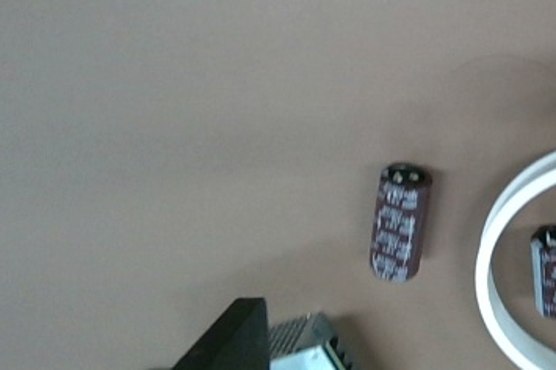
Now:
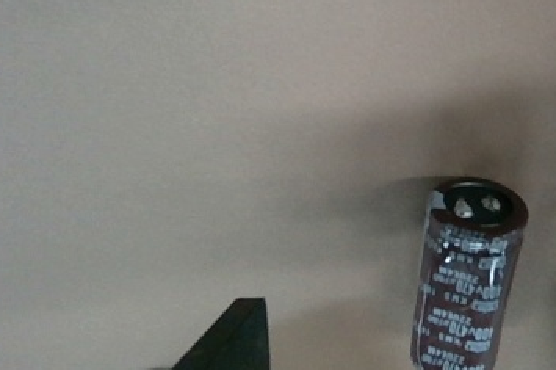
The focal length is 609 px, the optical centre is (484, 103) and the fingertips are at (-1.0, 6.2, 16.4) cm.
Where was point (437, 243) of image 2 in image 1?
[381, 193]
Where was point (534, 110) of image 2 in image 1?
[440, 128]
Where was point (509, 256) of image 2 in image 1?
[420, 202]
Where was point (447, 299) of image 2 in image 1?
[387, 226]
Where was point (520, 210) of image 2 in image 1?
[428, 179]
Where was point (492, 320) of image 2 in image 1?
[410, 239]
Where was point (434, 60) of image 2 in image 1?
[386, 99]
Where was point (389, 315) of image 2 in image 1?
[360, 246]
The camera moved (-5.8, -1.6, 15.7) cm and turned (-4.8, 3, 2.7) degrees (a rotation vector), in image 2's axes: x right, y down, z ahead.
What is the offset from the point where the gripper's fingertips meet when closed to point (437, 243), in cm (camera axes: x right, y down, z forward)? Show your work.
Same point in image 1: (381, 193)
Lens distortion: small
Corrected for the turn = (381, 193) rotated by (4.8, -3, -2.7) degrees = (352, 148)
Parallax in y = 148 − 243 = -95 px
Pixels from centre = 148 − 103 = 45 px
Depth = (focal length × move down − pixels from centre × move ahead) / parallax = (609 × (-1.6) − 45 × 15.7) / (-95) = (-974.4 − 706.5) / (-95) = -1680.9 / (-95) = 17.7 cm
Right of the camera = (x − centre x) × depth / focal length = (437 − 484) × 17.7 / 609 = -1.4 cm
Down from the camera = (y − centre y) × depth / focal length = (243 − 103) × 17.7 / 609 = 4.1 cm
Offset = (right, down, depth) − fingertips = (-1.4, 4.1, 17.7) − (-1.0, 6.2, 16.4) = (-0.4, -2.1, 1.3) cm
Between the fingers? no
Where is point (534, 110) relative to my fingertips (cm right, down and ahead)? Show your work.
Same point in image 1: (440, 128)
Lens distortion: small
Corrected for the turn = (440, 128) rotated by (4.8, -3, -2.7) degrees = (408, 80)
Parallax in x = 408 − 534 = -126 px
Pixels from centre = 408 − 484 = -76 px
Depth = (focal length × move right − pixels from centre × move ahead) / parallax = (609 × (-5.8) − (-76) × 15.7) / (-126) = (-3532.2 − (-1193.2)) / (-126) = -2339 / (-126) = 18.6 cm
Right of the camera = (x − centre x) × depth / focal length = (534 − 484) × 18.6 / 609 = 1.5 cm
Down from the camera = (y − centre y) × depth / focal length = (110 − 103) × 18.6 / 609 = 0.2 cm
Offset = (right, down, depth) − fingertips = (1.5, 0.2, 18.6) − (-1.0, 6.2, 16.4) = (2.5, -6.0, 2.2) cm
Between the fingers? no
